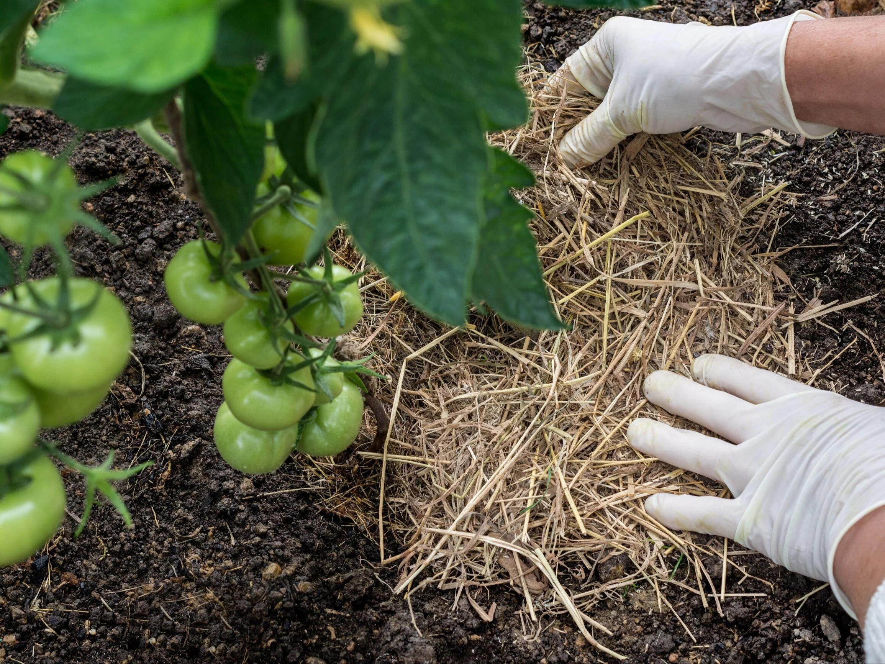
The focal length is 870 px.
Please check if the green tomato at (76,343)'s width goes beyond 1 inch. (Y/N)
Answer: Y
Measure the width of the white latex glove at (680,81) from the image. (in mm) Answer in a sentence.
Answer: In reality, the white latex glove at (680,81) is 88 millimeters wide.
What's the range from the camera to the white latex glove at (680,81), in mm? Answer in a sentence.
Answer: The estimated depth of the white latex glove at (680,81) from the camera is 706 millimeters.
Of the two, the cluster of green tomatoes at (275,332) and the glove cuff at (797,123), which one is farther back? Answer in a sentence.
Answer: Out of the cluster of green tomatoes at (275,332) and the glove cuff at (797,123), the one further from the camera is the glove cuff.
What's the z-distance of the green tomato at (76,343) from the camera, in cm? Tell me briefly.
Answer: The green tomato at (76,343) sits 34 centimeters from the camera.
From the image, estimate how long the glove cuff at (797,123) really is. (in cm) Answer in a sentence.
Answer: Taking its longest dimension, the glove cuff at (797,123) measures about 10 centimeters.
